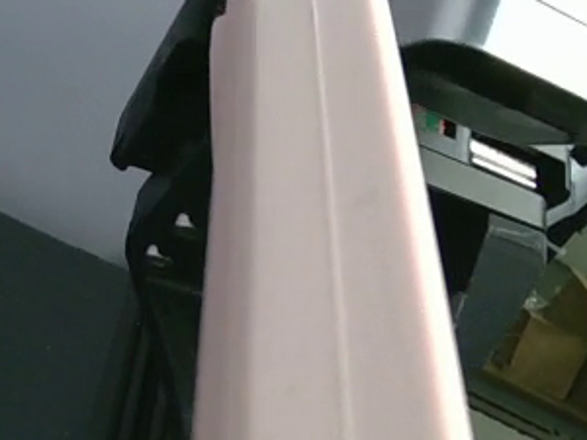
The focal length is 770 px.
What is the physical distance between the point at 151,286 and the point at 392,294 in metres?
0.13

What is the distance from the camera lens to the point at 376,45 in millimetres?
93

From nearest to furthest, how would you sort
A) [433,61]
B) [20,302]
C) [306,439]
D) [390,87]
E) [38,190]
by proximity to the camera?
[306,439] → [390,87] → [433,61] → [20,302] → [38,190]

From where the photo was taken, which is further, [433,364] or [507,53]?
[507,53]

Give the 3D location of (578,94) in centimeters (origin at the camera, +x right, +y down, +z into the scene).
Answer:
(4.0, -1.7, 10.9)

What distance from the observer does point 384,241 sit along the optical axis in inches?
2.95

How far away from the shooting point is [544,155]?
18.8cm

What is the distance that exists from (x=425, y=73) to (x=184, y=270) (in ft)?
0.31

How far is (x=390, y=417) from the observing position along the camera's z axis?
0.206 feet

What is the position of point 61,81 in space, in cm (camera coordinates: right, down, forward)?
(-20.3, -12.0, 68.7)

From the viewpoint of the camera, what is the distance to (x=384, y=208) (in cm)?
7.8

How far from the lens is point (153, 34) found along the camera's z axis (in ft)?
2.21

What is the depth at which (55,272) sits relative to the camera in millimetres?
638

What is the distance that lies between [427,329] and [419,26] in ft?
0.18

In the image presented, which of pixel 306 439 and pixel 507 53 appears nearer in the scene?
pixel 306 439

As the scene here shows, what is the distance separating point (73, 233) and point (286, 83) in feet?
2.29

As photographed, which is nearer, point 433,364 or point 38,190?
point 433,364

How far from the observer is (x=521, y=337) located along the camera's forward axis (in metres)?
2.94

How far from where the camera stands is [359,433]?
6.2cm

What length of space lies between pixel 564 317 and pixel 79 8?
264.0cm

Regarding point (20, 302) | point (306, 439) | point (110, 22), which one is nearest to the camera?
point (306, 439)

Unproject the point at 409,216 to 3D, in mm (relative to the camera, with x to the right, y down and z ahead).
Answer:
(12, 0, 77)

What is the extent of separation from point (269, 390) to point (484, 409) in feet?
2.82
